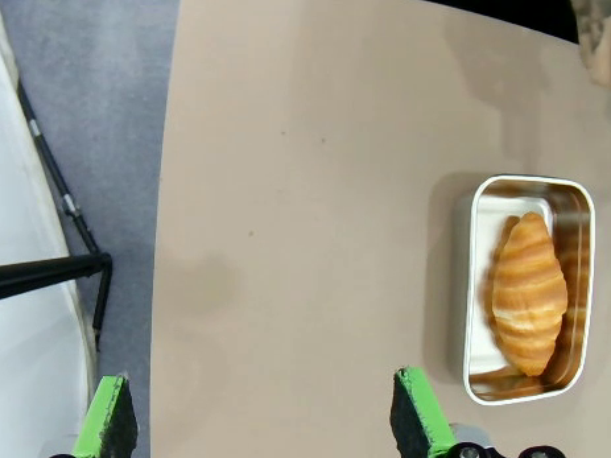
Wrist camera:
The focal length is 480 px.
Question: How far are the spot at pixel [53, 160] and the spot at pixel [195, 131] from each other (metres)?
Answer: ~1.101 metres

Question: Find the depth of the spot at pixel [263, 36]. Use metres.
Answer: ~0.391 metres

Question: Find the real distance, not the image one, between the spot at pixel [3, 148] and the spot at pixel [437, 437]. Use metres.
Answer: ~1.322 metres

Question: I need to know: is the spot at pixel [195, 131] nearer the camera than the spot at pixel [53, 160] is? (yes/no)
Answer: yes

Question: I want to know how far the spot at pixel [437, 437] is from the camera. Use metres.
Answer: ~0.104 metres

Question: the depth at the spot at pixel [356, 74] (metres)?
Answer: ~0.402 metres

